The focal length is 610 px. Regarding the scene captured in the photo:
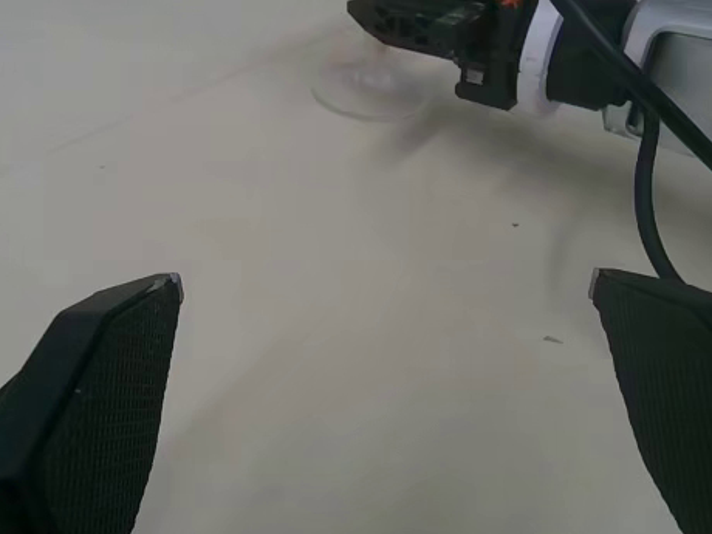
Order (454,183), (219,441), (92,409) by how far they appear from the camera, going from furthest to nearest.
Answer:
(454,183) → (219,441) → (92,409)

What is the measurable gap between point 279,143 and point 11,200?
117 mm

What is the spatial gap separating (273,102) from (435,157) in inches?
3.61

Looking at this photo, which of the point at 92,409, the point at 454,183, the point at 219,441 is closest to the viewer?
the point at 92,409

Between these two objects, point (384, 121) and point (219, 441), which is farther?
point (384, 121)

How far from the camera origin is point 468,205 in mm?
262

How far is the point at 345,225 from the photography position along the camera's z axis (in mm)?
246

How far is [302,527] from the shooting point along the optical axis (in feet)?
0.506

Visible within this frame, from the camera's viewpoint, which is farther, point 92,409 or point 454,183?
point 454,183

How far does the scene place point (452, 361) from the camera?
19.9cm

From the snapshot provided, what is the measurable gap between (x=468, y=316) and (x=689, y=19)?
12.9cm

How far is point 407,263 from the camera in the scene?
23.2 cm

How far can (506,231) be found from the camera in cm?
25.1

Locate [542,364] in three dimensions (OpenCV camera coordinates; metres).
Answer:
(0.060, 0.031, 0.201)

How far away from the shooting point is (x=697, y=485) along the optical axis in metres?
0.077

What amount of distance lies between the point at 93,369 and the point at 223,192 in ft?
0.630

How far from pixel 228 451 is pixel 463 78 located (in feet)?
0.605

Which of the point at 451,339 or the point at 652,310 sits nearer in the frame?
the point at 652,310

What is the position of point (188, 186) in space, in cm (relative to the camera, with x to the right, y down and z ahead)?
(-7.1, -3.4, 25.6)

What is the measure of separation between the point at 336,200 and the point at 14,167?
0.138m

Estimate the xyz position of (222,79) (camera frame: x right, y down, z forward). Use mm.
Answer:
(-73, -103, 329)

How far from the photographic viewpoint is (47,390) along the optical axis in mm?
65

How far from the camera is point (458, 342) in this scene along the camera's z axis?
0.205 m
